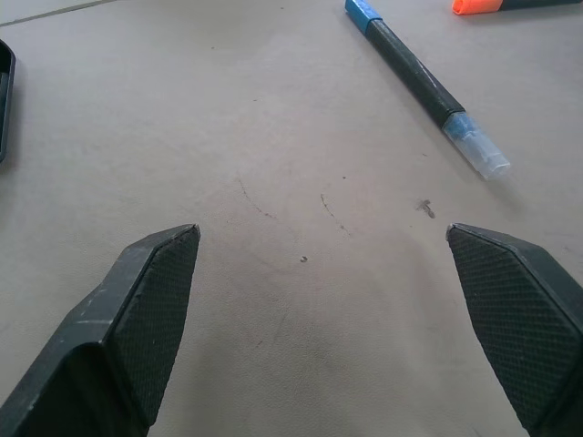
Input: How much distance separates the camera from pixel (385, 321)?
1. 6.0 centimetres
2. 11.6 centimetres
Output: 2
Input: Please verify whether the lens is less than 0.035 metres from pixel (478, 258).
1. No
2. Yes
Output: 1
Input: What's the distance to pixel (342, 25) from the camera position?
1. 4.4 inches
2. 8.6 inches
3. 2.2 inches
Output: 2
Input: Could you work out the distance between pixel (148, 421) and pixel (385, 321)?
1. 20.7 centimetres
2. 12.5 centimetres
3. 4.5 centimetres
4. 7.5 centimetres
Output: 4
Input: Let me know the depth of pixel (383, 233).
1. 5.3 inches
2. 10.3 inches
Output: 1
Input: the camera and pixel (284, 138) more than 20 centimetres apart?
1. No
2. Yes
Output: 1
